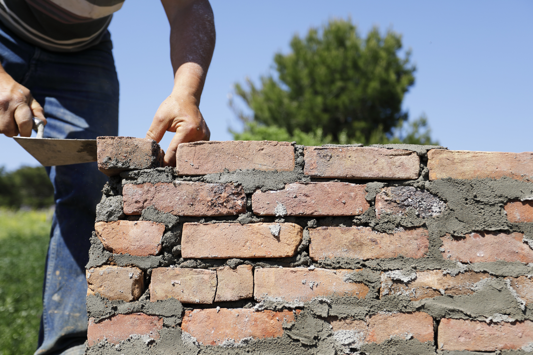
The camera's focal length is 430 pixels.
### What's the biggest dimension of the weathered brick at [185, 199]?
close to 0.215 m

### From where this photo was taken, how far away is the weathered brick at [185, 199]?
Somewhere near 0.760 m.

